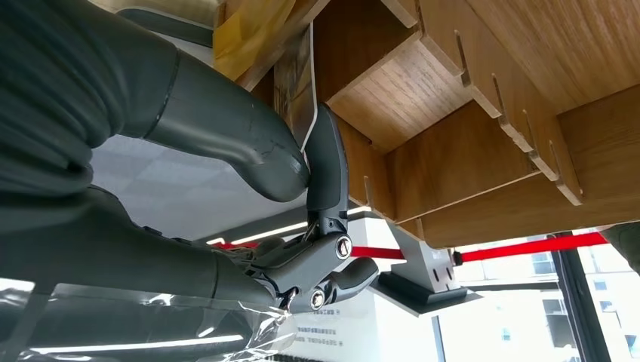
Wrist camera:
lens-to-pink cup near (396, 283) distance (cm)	Can't see any pink cup.
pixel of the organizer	(468, 158)
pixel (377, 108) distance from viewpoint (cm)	18.8
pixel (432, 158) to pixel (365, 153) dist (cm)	4.2
